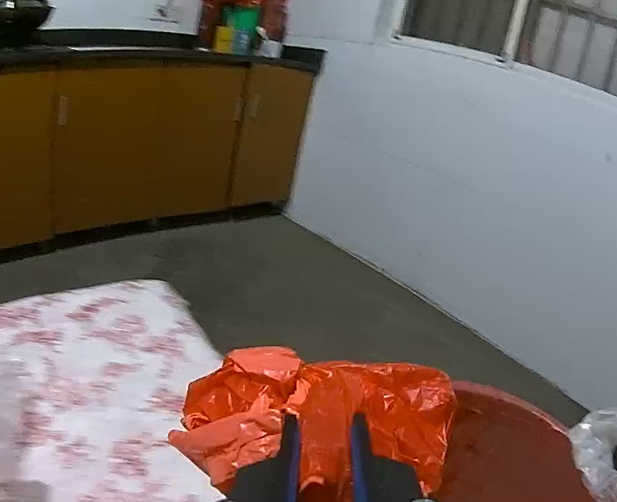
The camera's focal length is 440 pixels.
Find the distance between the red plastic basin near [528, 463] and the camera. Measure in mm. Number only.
400
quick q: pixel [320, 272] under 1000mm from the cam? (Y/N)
N.
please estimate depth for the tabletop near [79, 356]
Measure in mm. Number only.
356
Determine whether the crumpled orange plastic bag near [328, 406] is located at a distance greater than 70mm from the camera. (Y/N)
Y.
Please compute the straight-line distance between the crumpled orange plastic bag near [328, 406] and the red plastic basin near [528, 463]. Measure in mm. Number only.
400
